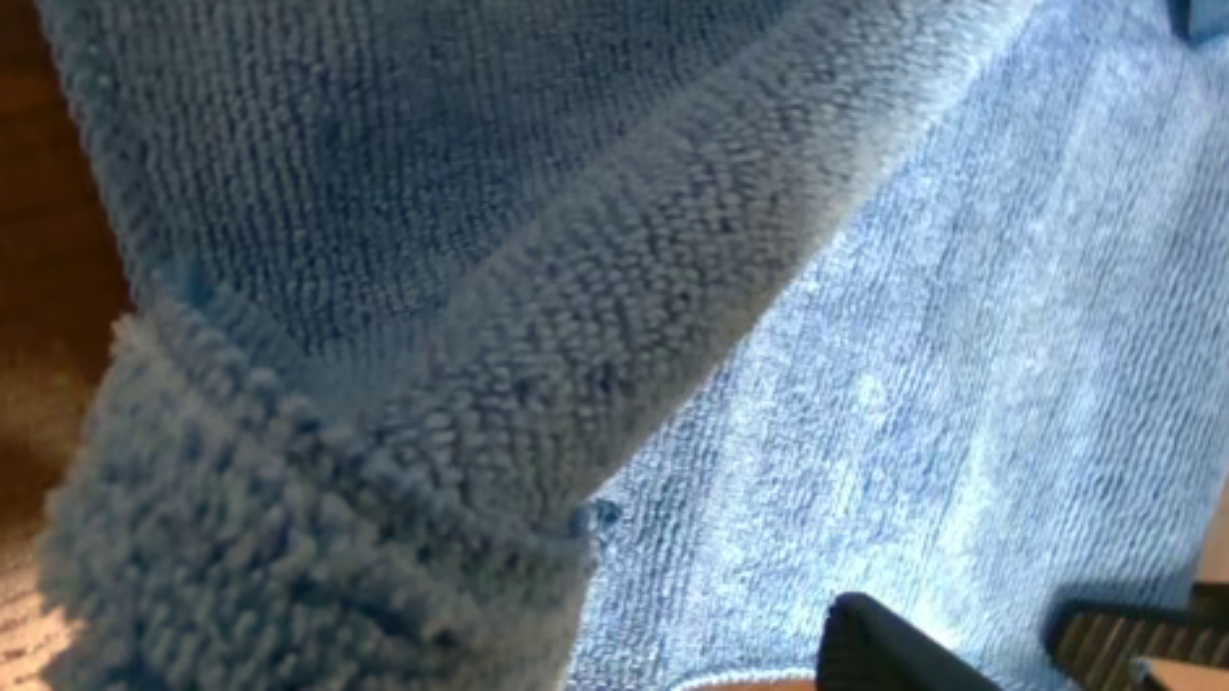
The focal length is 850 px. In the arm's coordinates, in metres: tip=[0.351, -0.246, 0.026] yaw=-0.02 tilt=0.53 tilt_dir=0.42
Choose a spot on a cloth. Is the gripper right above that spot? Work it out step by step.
Cloth: at (497, 105)
Spot straight below the gripper: (432, 525)
Error right in the picture ≈ 0.011 m
Error up in the picture ≈ 0.058 m
Picture right, in the arm's axes = (cos(yaw), sin(yaw)) = (cos(-0.02), sin(-0.02)) = (1.000, -0.020)
Picture up, in the arm's axes = (-sin(yaw), cos(yaw)) = (0.020, 1.000)
Move = error right × picture right + error up × picture up = 0.011 × (1.000, -0.020) + 0.058 × (0.020, 1.000) = (0.012, 0.058) m
Goal = tip + move = (0.351, -0.246) + (0.012, 0.058) = (0.363, -0.188) m
Distance to move = √(0.012² + 0.058²) = 0.059 m
Lined up (within 0.02 m)? 0.059 ≥ 0.02, so no
